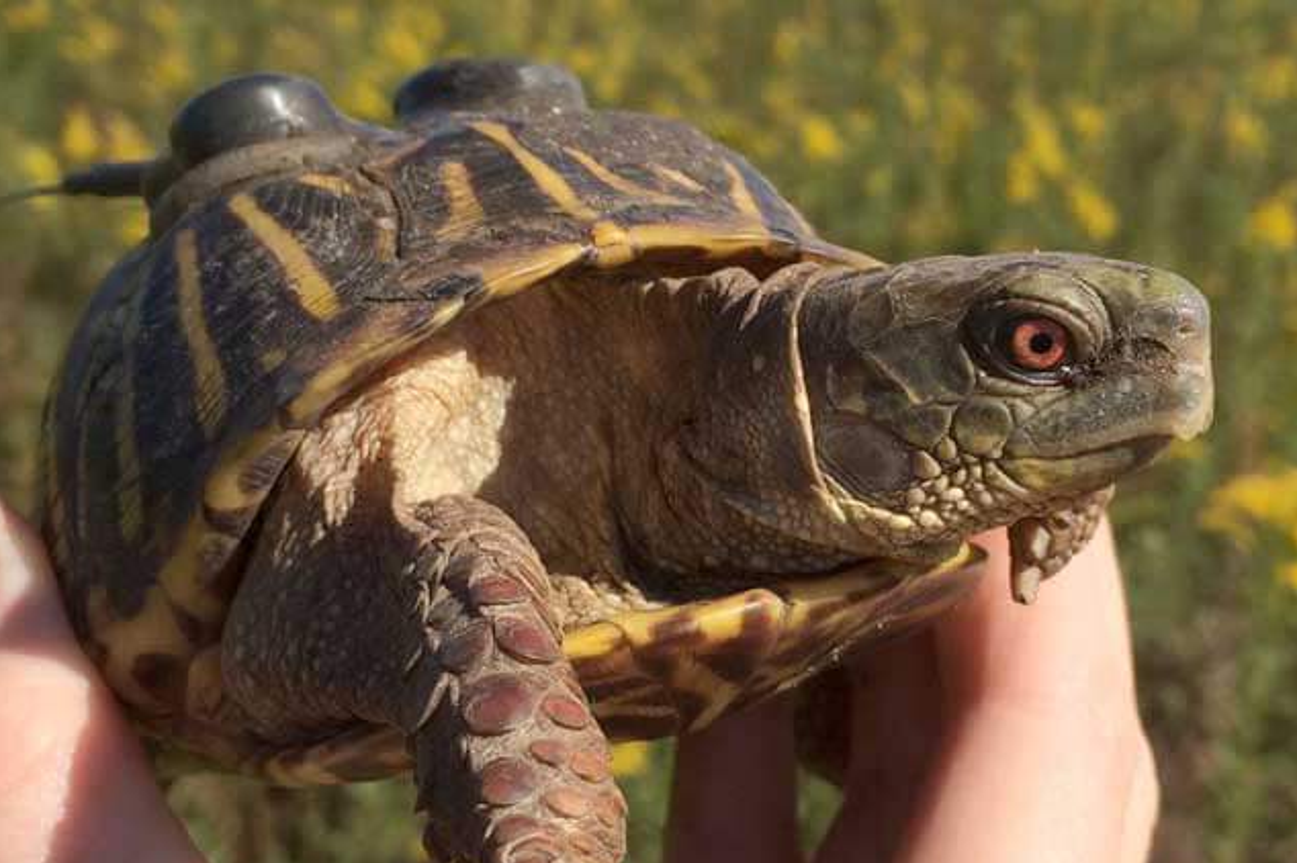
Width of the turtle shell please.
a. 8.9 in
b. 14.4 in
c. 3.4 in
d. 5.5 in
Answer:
c. 3.4 in
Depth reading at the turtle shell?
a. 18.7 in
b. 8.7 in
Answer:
b. 8.7 in
